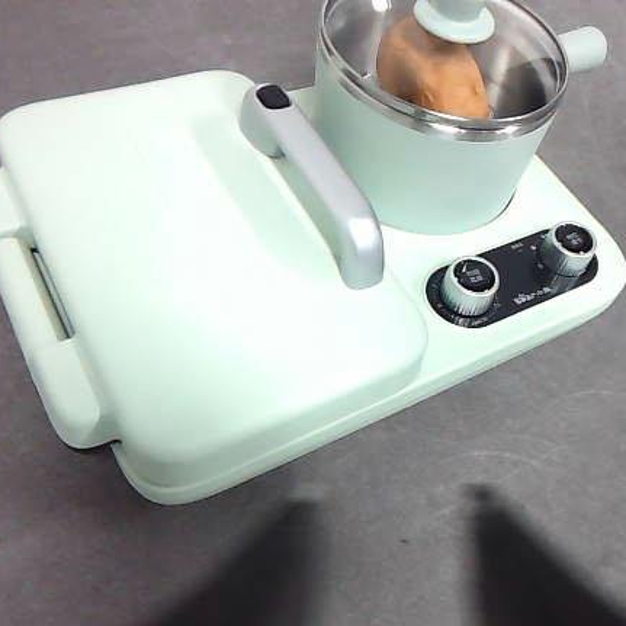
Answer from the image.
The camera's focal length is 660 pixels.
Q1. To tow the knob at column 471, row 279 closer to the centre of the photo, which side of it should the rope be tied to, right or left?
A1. left

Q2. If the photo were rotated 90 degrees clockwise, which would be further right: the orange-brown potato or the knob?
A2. the orange-brown potato

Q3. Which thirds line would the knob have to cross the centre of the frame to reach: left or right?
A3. left

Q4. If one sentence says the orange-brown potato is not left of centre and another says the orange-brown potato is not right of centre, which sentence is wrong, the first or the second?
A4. the second

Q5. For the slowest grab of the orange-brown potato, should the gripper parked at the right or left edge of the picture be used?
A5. left

